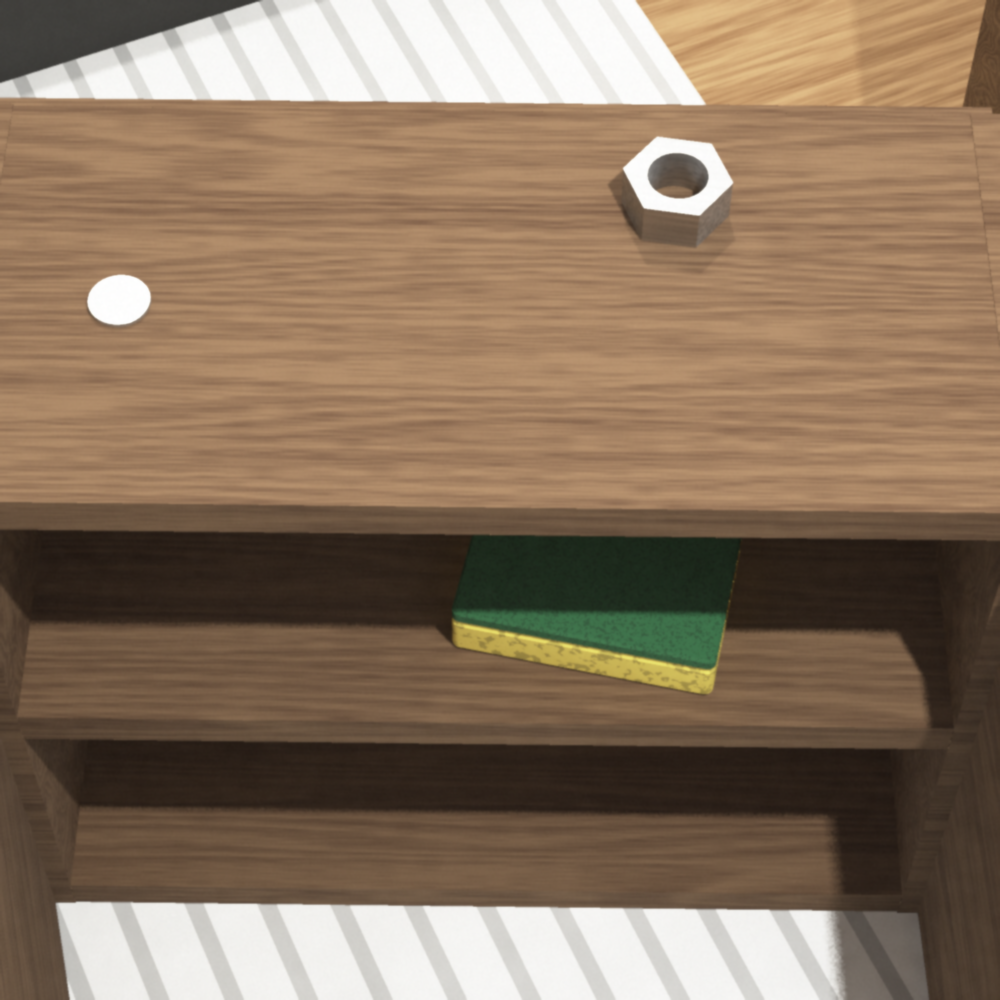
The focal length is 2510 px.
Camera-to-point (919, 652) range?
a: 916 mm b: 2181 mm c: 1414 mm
a

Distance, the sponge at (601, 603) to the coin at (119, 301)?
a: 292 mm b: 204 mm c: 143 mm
b

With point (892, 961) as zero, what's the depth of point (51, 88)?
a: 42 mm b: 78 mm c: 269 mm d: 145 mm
c

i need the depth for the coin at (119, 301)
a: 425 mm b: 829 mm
b

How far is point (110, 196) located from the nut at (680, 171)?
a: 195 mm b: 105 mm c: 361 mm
a

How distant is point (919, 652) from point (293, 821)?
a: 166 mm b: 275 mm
b

